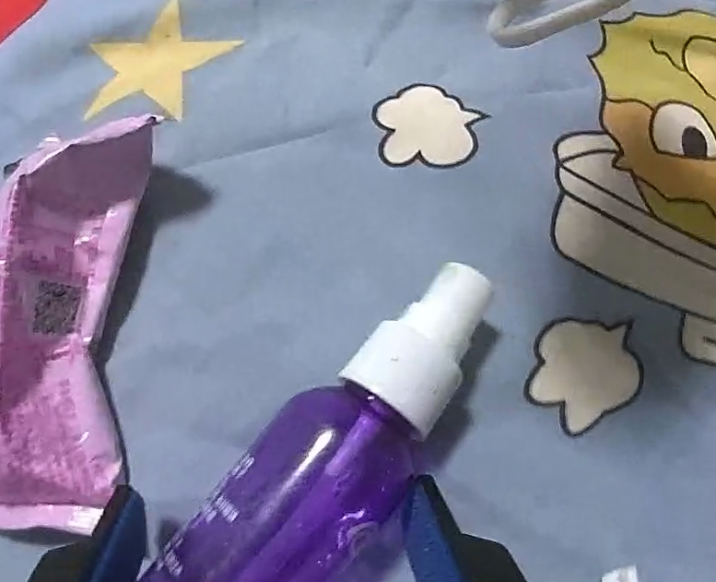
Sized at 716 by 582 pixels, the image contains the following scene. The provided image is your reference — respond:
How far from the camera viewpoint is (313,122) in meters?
0.16

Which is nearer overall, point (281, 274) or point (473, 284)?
point (473, 284)

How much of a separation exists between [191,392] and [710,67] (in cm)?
20.6

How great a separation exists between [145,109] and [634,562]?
7.33 inches

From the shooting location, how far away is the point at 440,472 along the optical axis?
12.5cm

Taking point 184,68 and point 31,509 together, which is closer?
point 31,509

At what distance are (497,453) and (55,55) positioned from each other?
19.1cm

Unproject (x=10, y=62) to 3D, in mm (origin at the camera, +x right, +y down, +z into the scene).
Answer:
(-124, -90, 170)

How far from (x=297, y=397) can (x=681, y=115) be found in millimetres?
152

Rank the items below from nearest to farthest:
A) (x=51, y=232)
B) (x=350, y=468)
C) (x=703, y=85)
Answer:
(x=350, y=468)
(x=51, y=232)
(x=703, y=85)

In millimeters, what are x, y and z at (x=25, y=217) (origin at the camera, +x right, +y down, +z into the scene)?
(-81, -20, 122)

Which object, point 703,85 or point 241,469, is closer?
point 241,469

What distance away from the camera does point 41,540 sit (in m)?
0.12

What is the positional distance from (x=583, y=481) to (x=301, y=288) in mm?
85

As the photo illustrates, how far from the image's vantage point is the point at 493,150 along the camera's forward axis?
0.15 m

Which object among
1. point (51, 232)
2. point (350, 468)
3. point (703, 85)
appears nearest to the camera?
point (350, 468)

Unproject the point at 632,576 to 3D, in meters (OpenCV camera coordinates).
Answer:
(0.066, 0.062, 0.107)

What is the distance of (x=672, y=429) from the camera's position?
0.414ft

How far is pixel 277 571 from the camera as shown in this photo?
95 millimetres

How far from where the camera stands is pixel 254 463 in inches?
4.14

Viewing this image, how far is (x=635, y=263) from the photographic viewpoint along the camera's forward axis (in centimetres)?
14.2

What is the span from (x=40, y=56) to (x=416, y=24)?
132mm

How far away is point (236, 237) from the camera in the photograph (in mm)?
147
